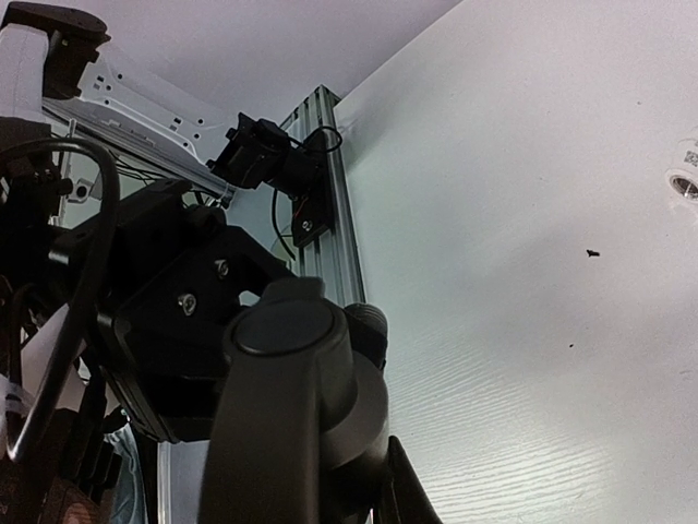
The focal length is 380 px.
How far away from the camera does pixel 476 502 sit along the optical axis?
0.760ft

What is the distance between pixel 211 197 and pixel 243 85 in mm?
267

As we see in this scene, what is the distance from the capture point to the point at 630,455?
0.551 ft

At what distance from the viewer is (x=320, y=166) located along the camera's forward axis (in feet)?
1.666

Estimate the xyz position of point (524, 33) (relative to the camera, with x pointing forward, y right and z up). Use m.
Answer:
(0.346, 0.213, 0.267)

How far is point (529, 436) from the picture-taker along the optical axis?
22.6 cm

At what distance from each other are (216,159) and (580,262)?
1.286 ft

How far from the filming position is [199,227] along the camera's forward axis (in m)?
0.133

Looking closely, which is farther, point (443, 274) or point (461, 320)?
point (443, 274)

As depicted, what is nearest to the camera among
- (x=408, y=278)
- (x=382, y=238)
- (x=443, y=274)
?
(x=443, y=274)

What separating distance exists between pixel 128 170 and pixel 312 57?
44.0 cm

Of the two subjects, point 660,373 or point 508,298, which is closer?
point 660,373

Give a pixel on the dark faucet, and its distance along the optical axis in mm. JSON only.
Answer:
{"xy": [300, 400], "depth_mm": 49}

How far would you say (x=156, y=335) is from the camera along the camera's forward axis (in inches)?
3.85

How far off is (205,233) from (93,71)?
331 millimetres

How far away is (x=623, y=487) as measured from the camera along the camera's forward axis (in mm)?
162

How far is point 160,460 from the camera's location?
644mm

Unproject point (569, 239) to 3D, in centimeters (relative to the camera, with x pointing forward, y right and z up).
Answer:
(25.3, 17.6, 1.8)
